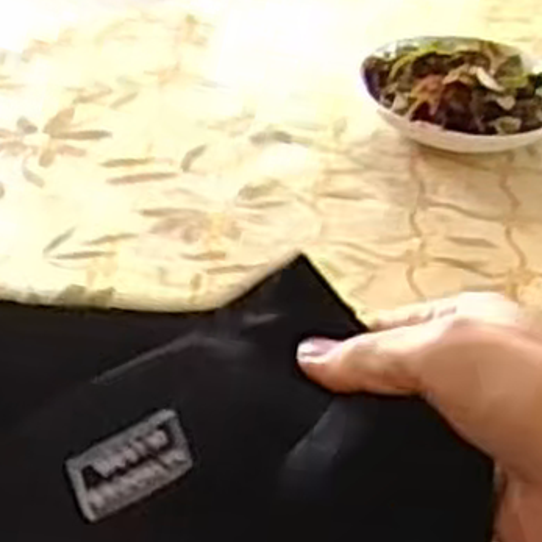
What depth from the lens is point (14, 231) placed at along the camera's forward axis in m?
0.962

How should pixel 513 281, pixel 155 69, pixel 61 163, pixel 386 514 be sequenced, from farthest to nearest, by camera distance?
pixel 155 69
pixel 61 163
pixel 513 281
pixel 386 514

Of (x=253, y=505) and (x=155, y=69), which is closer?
(x=253, y=505)

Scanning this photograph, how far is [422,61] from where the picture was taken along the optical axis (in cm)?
114.3

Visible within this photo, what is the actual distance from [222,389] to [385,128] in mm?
580

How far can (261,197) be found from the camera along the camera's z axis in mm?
1022

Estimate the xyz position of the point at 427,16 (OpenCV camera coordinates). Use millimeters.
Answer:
(180, -290, 1389)

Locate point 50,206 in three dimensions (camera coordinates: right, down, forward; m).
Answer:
(-0.184, -0.052, 0.997)

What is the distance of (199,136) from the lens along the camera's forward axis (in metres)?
1.108

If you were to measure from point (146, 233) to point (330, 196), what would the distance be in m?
0.167

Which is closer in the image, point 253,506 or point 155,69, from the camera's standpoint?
point 253,506

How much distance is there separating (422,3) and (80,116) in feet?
1.603

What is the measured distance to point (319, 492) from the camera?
0.575m

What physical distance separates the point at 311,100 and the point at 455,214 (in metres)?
0.236

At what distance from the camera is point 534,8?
4.587 ft

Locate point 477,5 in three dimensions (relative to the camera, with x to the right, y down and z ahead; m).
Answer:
(0.241, -0.307, 1.409)

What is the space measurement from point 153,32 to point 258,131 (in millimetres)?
229

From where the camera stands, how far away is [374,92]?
1135 millimetres

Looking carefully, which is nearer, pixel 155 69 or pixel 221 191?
pixel 221 191

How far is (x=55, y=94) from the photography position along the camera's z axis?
3.776 ft

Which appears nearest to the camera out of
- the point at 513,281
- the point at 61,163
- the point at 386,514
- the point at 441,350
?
the point at 441,350

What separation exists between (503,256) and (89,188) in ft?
1.167

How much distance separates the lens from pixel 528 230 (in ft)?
3.326
